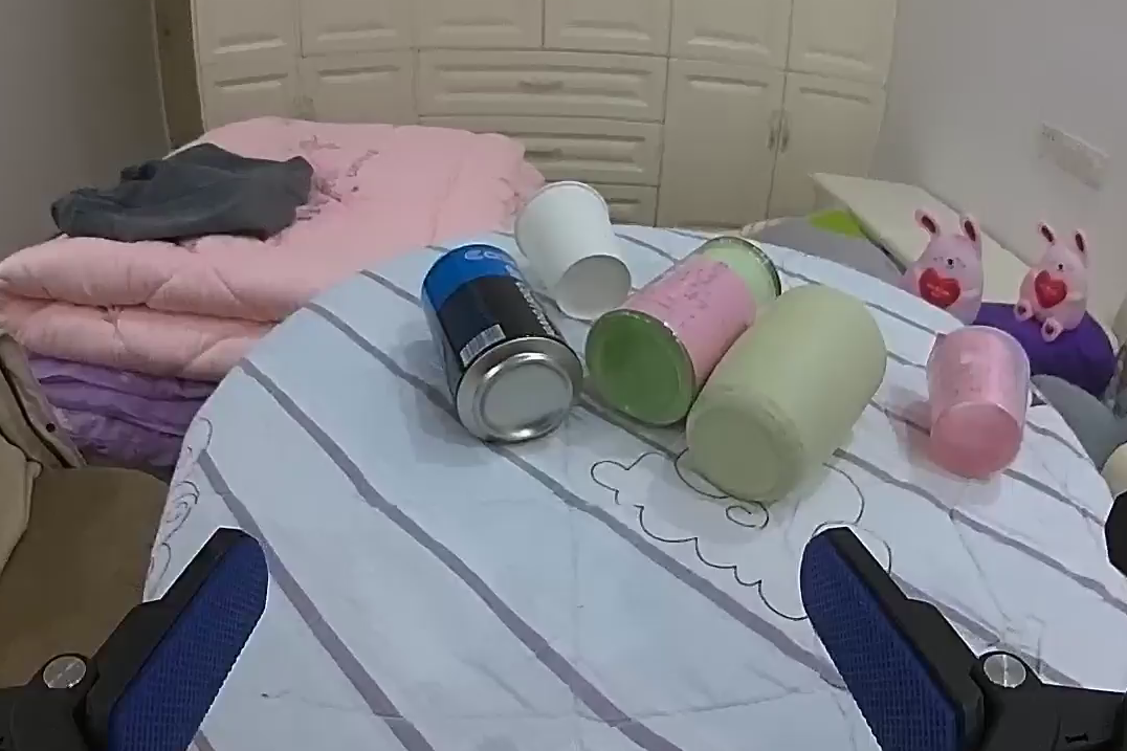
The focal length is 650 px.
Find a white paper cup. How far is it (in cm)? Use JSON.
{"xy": [564, 232], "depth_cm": 42.8}
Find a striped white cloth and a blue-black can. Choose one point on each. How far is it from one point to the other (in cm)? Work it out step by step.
Striped white cloth: at (534, 742), depth ≈ 18.7 cm
Blue-black can: at (511, 369), depth ≈ 30.1 cm
Difference across the image ≈ 12.2 cm
Depth difference = 30.1 - 18.7 = 11.4 cm
Distance = √(difference across the image² + depth difference²) = √(12.2² + 11.4²) = 16.7 cm
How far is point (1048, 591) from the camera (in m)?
0.217
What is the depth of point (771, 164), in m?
2.027
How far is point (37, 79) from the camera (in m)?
2.082
